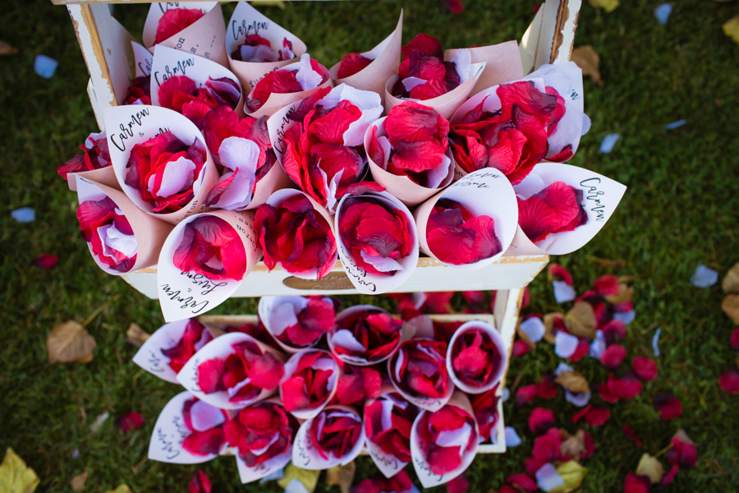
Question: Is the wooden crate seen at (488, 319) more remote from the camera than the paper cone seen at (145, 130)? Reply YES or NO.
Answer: YES

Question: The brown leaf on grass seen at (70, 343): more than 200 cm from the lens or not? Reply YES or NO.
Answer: NO

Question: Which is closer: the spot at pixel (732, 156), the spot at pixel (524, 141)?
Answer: spot at pixel (524, 141)

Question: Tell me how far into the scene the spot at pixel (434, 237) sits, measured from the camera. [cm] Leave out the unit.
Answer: 45.6

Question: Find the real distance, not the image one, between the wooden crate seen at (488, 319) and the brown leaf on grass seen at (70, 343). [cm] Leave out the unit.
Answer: 54.5

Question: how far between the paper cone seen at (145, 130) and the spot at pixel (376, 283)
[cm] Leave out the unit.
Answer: 20.6

